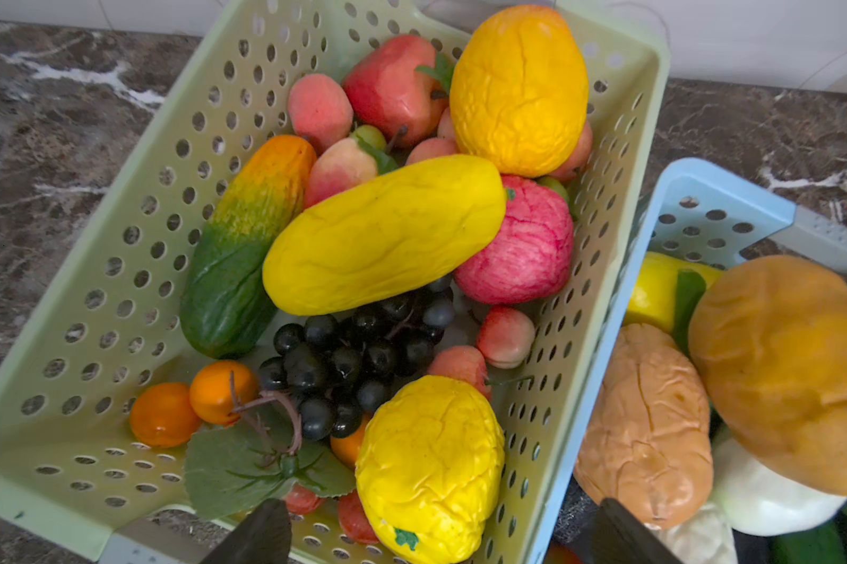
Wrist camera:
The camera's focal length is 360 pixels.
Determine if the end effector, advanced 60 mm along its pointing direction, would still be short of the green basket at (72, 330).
Yes.

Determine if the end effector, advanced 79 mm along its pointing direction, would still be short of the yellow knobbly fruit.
No.

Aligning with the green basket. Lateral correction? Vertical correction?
Left: 156 mm; up: 15 mm.

